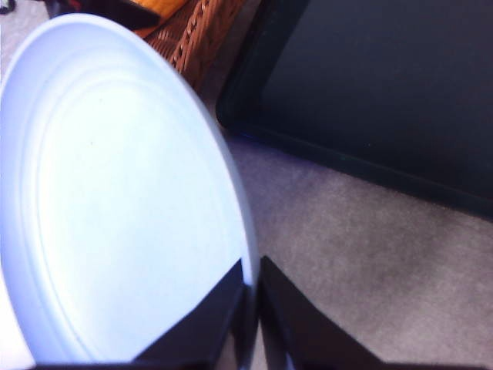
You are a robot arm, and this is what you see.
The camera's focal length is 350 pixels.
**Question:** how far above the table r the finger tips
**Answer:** 13 centimeters

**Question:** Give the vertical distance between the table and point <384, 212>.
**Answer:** 0 centimeters

